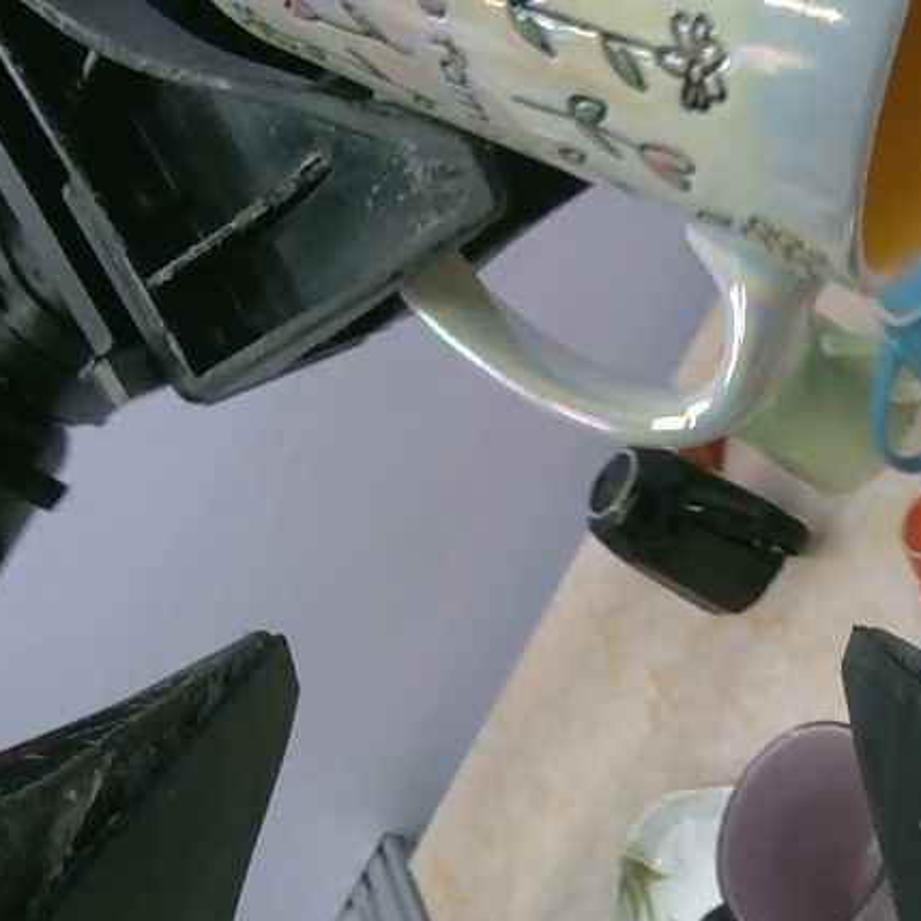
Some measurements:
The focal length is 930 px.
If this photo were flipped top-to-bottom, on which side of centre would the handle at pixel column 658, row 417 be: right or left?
right
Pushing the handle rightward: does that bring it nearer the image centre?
no
